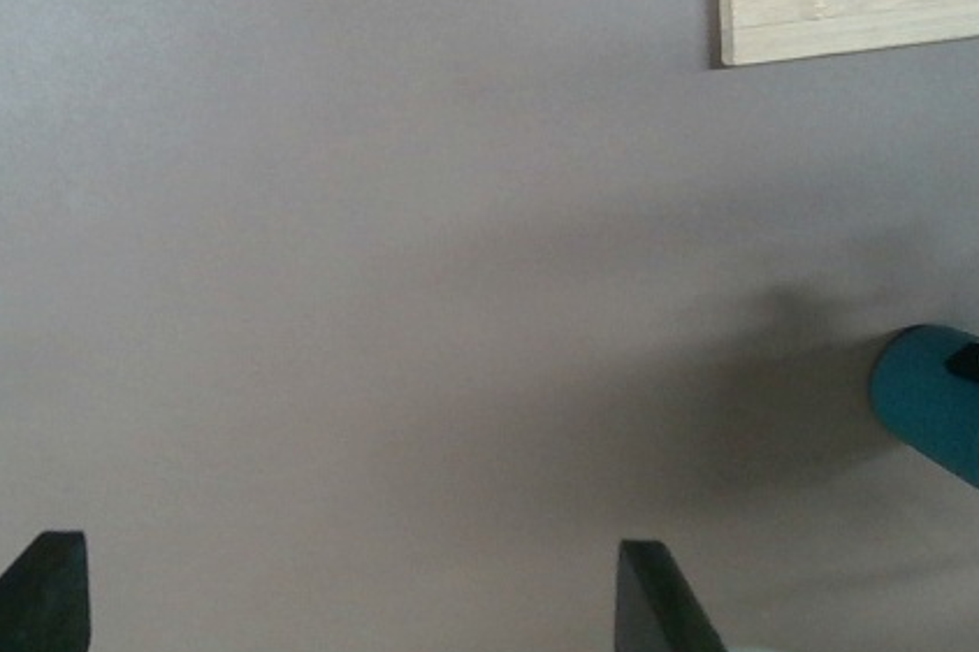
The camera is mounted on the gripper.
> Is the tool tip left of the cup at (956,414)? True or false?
True.
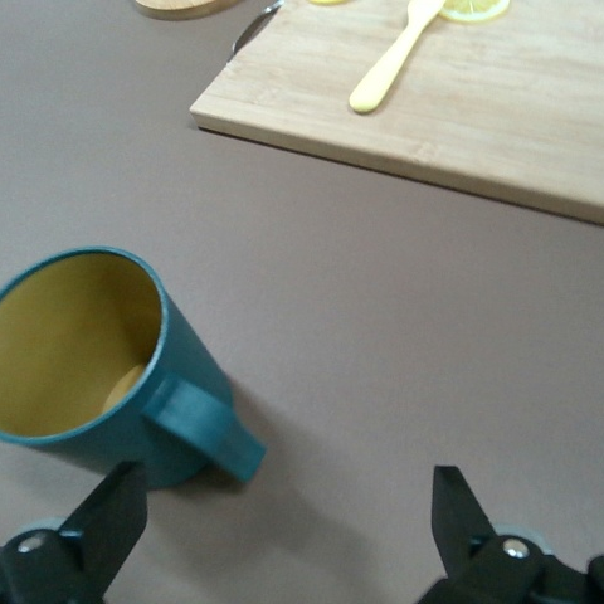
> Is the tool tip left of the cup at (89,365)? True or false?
False.
